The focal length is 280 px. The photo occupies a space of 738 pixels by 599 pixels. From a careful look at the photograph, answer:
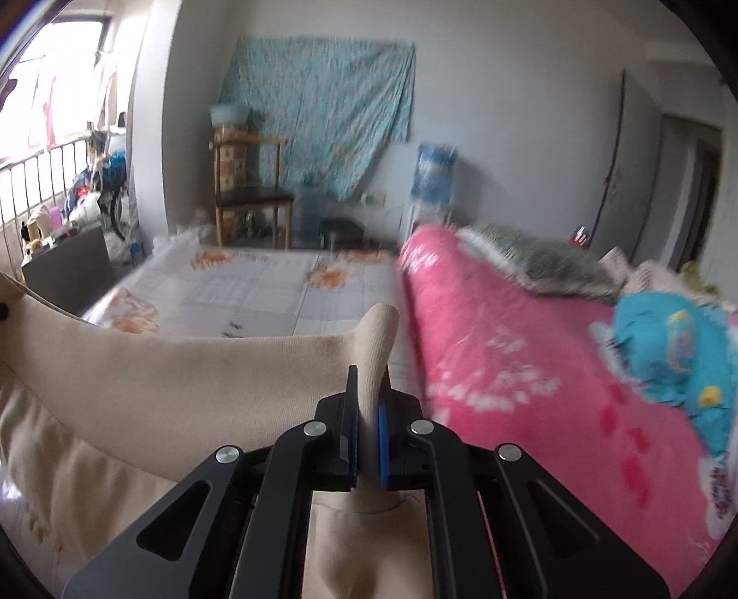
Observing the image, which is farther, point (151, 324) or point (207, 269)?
point (207, 269)

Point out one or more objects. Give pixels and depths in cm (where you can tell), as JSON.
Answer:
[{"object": "patterned sheet", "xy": [258, 295], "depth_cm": 46.6}, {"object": "pink quilt", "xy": [508, 350], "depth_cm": 35.1}, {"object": "garment", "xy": [162, 369]}]

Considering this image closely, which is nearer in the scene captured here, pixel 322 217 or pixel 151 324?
pixel 151 324

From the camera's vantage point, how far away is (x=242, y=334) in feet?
1.238

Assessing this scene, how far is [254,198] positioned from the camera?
124.6 cm

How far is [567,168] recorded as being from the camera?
1.549 metres

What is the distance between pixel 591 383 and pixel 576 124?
2162 millimetres

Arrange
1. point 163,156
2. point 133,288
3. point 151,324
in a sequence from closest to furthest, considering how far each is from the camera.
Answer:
point 151,324 < point 133,288 < point 163,156

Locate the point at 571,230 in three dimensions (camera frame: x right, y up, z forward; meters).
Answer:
(1.663, 0.605, 1.795)

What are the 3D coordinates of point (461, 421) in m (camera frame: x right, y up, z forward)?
(0.101, -0.123, 0.269)

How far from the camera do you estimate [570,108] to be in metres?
1.278

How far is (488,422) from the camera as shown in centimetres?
25.7

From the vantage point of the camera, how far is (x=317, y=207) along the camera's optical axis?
1.817m

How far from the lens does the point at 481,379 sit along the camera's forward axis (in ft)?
1.009

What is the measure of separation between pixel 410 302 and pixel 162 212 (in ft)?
5.364

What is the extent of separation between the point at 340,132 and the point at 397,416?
75.25 inches

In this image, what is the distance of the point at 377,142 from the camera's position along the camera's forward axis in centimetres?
161.9

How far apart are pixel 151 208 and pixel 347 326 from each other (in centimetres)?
170.0
